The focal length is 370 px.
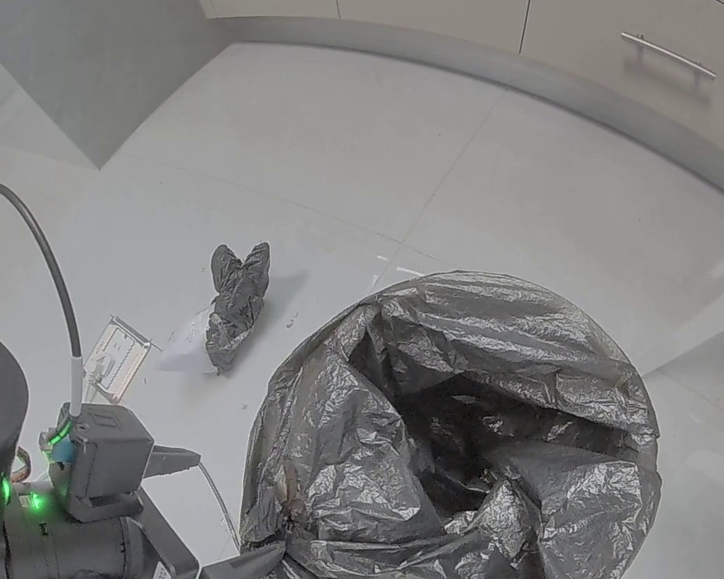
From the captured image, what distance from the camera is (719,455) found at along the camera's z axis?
1.116 feet

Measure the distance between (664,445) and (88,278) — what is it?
3.333 ft

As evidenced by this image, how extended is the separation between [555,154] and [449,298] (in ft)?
1.782

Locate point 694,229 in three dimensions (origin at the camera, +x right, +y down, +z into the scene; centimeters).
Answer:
(57.4, -14.3, 51.2)

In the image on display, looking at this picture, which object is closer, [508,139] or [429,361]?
[429,361]

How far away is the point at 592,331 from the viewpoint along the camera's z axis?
21.2cm

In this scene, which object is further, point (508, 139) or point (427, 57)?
point (427, 57)

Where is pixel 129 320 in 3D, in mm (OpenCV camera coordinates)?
(-400, 35, 582)

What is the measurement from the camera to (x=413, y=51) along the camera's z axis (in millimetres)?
771

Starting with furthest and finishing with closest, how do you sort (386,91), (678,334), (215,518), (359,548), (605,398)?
(386,91)
(215,518)
(678,334)
(605,398)
(359,548)

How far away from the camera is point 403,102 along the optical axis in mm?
726

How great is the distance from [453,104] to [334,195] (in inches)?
12.44

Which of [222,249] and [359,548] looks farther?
[222,249]

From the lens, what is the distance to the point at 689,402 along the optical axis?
0.385m

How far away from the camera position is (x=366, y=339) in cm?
24.2

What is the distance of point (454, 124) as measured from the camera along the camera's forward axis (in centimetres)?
67.7

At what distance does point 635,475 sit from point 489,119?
0.682m

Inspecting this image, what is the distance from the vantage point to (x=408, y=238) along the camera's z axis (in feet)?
1.854

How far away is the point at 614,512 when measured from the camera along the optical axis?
14.1cm

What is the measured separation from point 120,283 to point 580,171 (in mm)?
840

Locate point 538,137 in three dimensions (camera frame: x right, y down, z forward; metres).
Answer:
(0.316, -0.297, 0.641)

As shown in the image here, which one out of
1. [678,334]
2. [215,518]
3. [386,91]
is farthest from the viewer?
[386,91]

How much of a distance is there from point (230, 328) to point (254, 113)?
1.752ft
